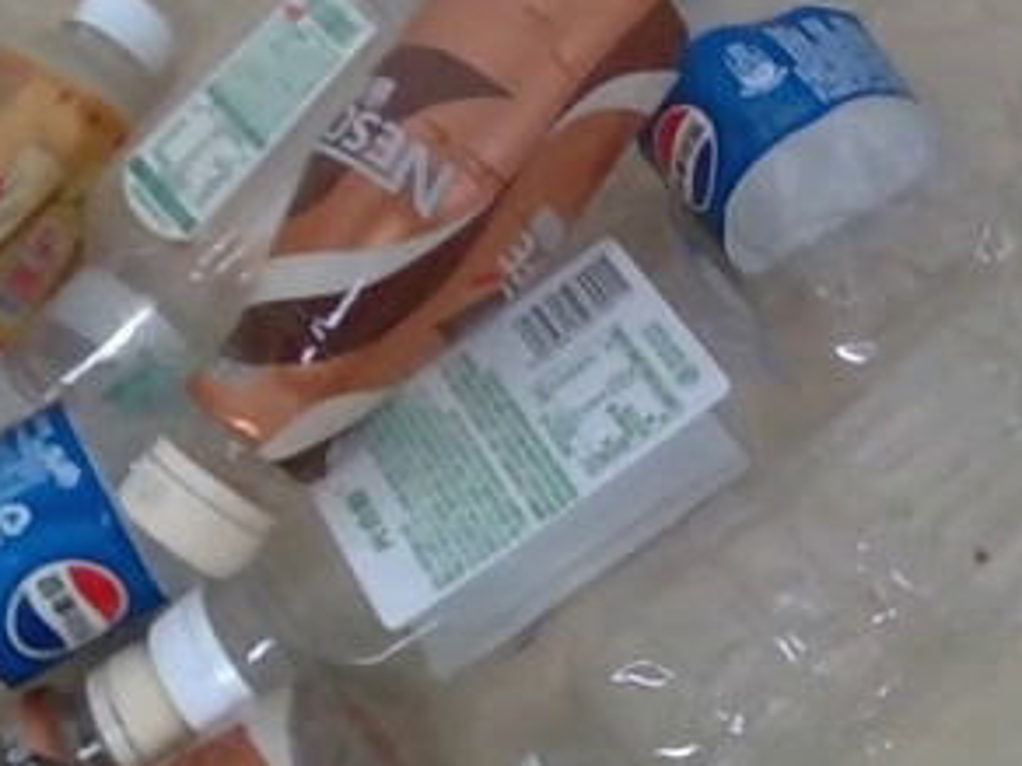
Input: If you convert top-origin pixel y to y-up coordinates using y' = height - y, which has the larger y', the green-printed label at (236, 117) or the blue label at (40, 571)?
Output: the green-printed label
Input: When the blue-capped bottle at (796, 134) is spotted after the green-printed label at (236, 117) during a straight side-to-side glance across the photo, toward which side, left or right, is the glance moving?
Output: right
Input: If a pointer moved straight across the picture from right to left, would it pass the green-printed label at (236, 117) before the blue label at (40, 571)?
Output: yes
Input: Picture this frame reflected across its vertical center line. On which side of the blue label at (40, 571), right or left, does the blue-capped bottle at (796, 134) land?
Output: left
